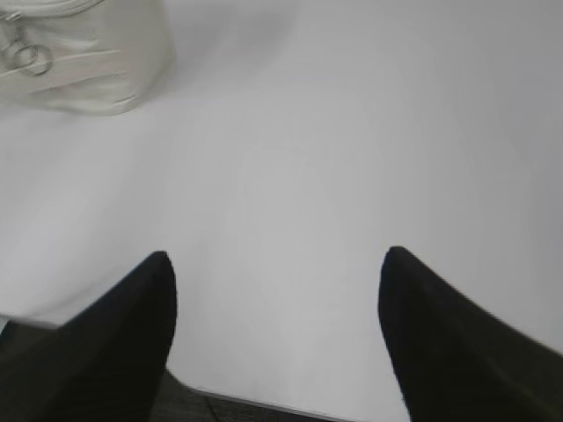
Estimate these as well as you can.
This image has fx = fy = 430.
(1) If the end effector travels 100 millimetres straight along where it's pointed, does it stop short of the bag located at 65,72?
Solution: yes
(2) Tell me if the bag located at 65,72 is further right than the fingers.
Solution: no
